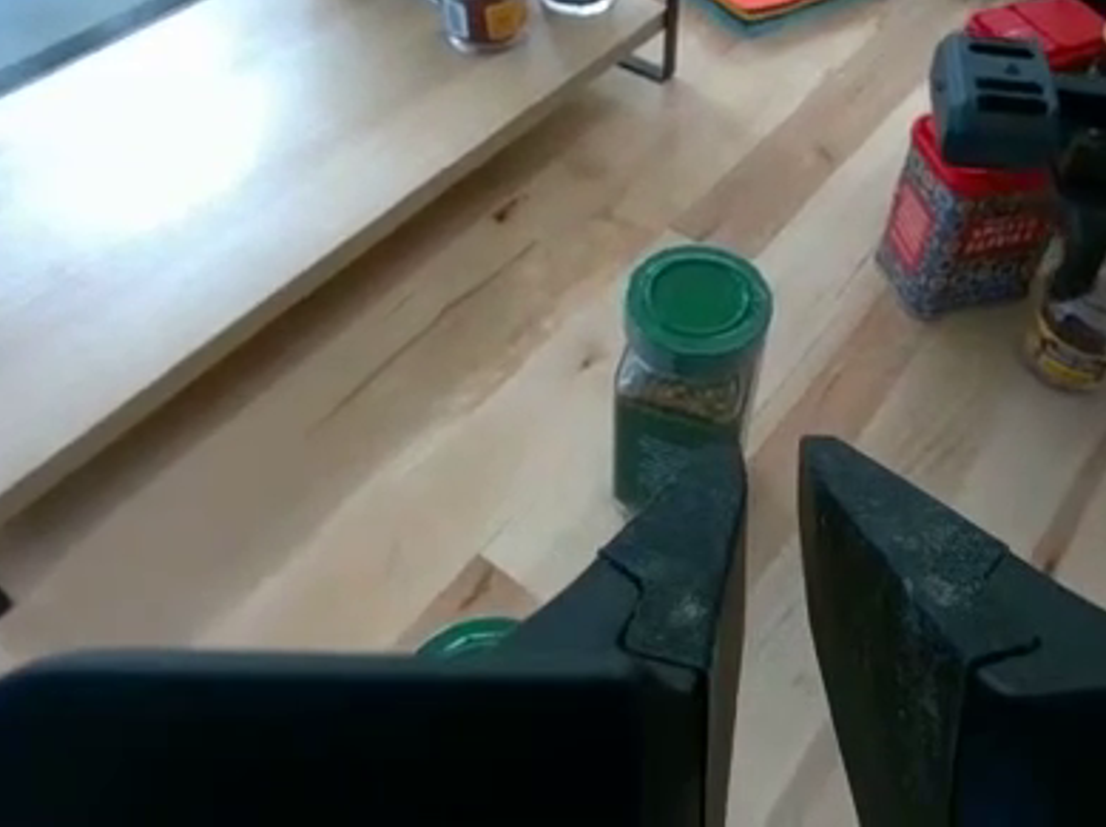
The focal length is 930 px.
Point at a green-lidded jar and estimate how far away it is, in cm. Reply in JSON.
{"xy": [695, 376], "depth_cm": 27.8}
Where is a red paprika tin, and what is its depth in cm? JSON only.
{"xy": [979, 228], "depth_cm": 38.0}
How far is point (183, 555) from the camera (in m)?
0.33
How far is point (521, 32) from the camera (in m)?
0.47
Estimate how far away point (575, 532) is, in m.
0.34
